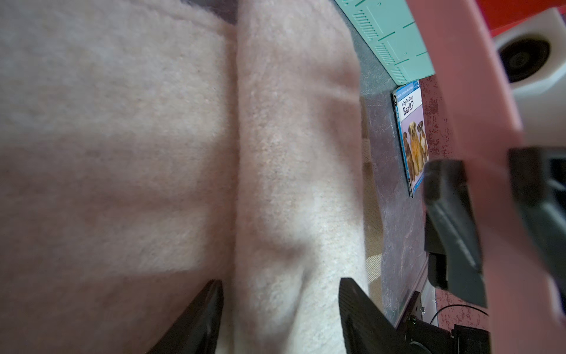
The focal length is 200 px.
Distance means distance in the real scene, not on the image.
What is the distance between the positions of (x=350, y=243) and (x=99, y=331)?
0.12 meters

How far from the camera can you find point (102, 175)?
69 mm

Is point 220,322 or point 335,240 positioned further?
point 335,240

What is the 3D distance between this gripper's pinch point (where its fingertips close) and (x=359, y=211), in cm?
7.3

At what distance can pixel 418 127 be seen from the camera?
496 mm

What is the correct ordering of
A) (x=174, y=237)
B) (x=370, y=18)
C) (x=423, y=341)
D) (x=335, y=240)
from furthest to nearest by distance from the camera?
(x=423, y=341) > (x=370, y=18) > (x=335, y=240) > (x=174, y=237)

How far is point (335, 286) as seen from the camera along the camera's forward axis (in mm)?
113

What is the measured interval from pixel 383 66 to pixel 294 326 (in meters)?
0.43

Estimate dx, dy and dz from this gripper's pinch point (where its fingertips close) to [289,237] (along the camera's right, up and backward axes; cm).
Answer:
(0.4, 2.2, -0.2)

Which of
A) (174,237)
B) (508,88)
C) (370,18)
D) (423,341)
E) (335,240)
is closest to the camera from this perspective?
(508,88)

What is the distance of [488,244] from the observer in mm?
68

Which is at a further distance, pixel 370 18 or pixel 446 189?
pixel 370 18

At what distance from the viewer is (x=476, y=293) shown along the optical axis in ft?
0.27

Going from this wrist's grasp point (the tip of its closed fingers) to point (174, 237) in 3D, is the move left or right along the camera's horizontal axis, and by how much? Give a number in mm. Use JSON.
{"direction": "left", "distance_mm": 46}

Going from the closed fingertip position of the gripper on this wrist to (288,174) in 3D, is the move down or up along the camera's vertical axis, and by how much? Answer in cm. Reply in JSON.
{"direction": "up", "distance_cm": 5.1}

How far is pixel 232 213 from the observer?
0.338ft

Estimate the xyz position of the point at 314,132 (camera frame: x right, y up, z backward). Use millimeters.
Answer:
(19, 22, -111)

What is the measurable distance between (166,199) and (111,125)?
0.103 ft

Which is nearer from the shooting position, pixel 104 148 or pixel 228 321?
pixel 104 148

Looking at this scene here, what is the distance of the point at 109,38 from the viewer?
71 mm

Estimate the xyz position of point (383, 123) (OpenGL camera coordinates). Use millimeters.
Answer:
(190, 91, -367)

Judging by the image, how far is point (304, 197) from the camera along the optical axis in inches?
4.06

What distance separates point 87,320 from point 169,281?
0.082 feet

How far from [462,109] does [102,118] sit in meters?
0.13

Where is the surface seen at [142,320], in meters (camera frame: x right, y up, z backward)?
(-0.053, -0.052, -0.076)

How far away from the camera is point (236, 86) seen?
0.10 metres

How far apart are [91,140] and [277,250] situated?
8.1 cm
